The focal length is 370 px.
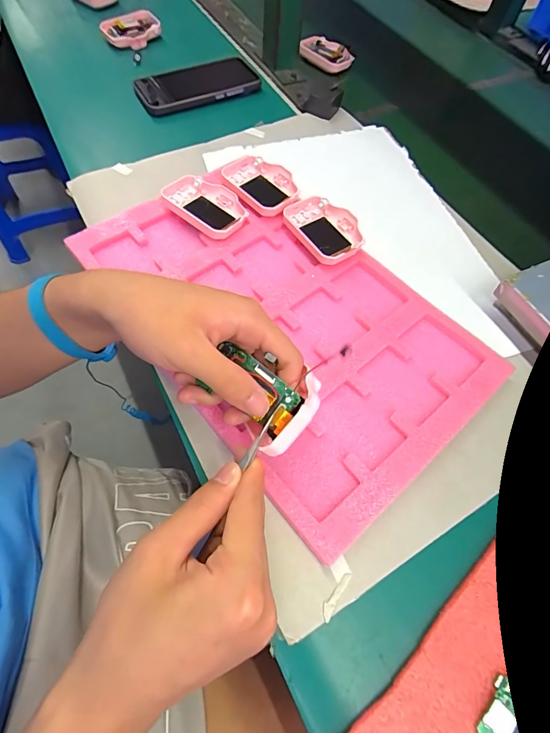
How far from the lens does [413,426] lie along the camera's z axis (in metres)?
0.292

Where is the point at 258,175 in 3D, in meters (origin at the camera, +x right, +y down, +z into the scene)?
(-0.019, -0.216, 0.418)

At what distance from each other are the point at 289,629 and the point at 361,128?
1.849 ft

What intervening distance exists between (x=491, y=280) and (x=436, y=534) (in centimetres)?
26.5

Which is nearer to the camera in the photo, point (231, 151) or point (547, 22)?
point (231, 151)

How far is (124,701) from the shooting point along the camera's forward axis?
16.5 cm

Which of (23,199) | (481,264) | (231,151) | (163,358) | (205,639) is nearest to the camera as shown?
(205,639)

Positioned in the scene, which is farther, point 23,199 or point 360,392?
point 23,199

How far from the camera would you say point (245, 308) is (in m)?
0.235

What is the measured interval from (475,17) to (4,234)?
1347 millimetres

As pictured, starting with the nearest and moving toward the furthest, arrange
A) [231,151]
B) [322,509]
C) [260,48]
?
1. [322,509]
2. [231,151]
3. [260,48]

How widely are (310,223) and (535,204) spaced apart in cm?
38.4

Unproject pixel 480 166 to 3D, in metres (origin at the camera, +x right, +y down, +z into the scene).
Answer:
(0.314, -0.305, 0.565)

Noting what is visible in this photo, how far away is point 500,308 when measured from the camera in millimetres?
367

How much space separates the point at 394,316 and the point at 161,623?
0.291 metres

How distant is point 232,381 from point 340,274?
0.637 ft

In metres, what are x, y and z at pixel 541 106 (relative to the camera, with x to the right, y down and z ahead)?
(0.444, -0.433, 0.614)

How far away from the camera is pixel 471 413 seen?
297 mm

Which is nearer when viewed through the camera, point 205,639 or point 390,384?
point 205,639

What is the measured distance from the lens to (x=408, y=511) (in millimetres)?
273

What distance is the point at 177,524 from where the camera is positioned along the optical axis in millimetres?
197

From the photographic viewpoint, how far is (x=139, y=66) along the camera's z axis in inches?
21.13

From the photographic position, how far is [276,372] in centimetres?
25.3
